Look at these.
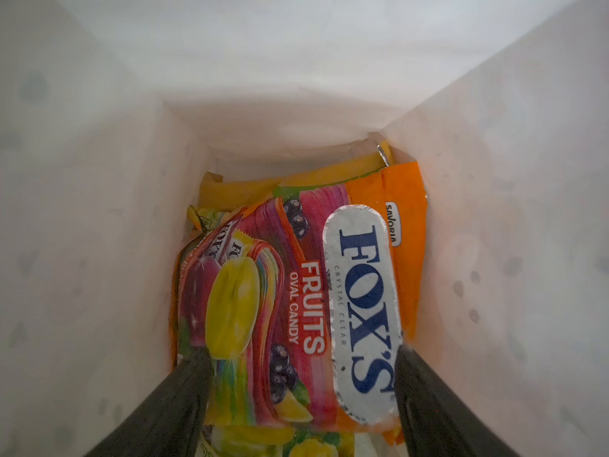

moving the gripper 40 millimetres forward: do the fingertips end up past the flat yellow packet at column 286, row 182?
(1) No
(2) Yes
(1)
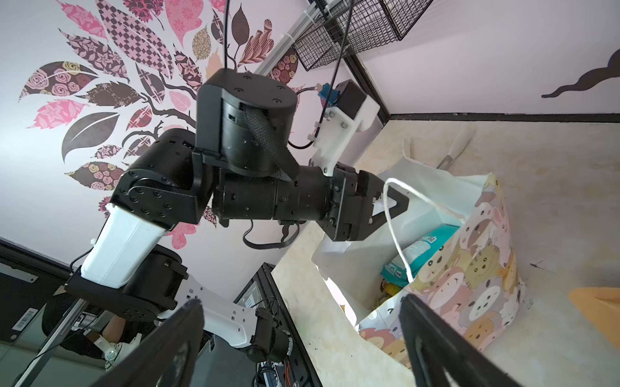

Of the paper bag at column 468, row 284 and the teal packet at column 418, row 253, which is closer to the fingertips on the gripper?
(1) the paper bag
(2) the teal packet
(1)
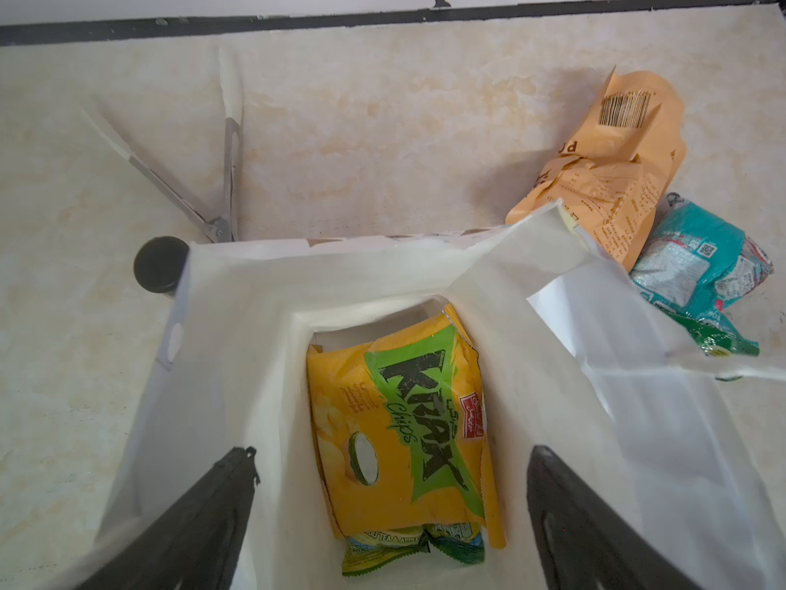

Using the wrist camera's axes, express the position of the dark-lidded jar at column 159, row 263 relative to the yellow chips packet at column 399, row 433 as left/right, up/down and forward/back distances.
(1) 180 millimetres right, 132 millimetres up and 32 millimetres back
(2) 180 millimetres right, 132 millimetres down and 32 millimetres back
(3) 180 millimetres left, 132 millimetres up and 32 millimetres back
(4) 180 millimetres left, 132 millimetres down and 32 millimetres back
(3)
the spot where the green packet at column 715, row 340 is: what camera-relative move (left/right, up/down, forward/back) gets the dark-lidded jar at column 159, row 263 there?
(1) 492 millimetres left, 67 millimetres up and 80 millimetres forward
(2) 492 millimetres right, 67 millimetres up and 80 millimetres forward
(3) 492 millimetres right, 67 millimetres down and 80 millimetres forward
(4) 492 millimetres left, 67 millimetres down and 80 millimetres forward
(3)
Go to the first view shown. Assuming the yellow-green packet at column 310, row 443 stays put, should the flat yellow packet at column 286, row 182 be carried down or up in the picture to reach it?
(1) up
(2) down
(2)
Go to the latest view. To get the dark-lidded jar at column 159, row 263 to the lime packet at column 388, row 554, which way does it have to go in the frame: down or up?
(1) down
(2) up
(1)
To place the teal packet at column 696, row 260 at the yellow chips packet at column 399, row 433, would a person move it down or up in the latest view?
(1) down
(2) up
(1)
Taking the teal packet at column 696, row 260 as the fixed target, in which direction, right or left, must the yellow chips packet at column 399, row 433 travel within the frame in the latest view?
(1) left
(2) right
(2)
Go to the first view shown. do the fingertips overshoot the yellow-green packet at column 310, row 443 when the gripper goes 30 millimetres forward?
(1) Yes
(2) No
(1)
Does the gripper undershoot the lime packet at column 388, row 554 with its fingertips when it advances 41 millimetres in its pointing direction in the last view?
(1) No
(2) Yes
(2)
